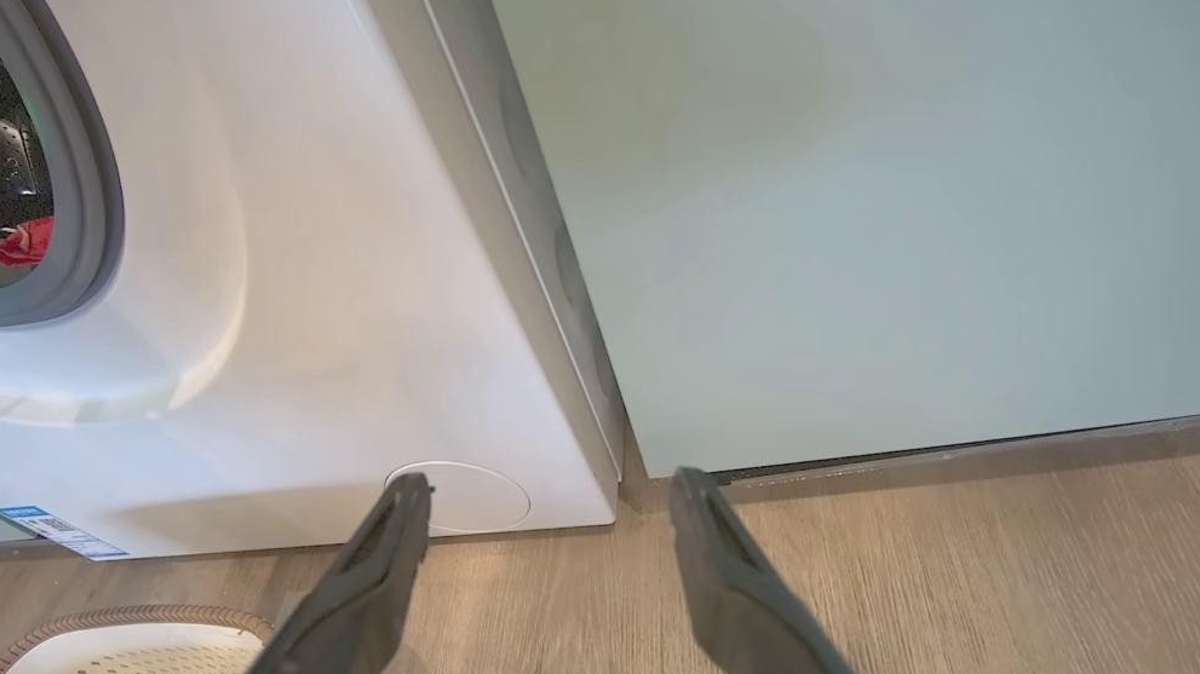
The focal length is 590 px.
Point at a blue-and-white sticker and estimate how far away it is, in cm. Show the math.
Location: (30, 517)
Opposite edges: (12, 507), (113, 557)
Size in pixels = √((113 − 12)² + (557 − 507)²) = 113 px
Real size ≈ 11.4 cm
Distance from the camera = focal length × real size / size in pixels = 590 × 11.4 / 113 = 59.5 cm
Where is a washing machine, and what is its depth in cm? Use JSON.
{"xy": [288, 327], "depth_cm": 31.8}
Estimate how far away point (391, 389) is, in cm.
35.4
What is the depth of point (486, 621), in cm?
48.2
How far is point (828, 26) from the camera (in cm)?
19.2
